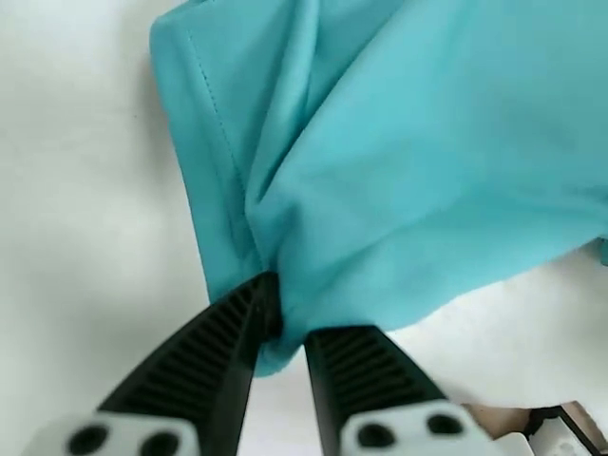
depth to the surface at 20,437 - 11.1 inches
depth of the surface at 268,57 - 6.2 inches
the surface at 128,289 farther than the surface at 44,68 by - 1.7 inches
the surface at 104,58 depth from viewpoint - 7.5 inches
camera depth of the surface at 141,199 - 8.4 inches
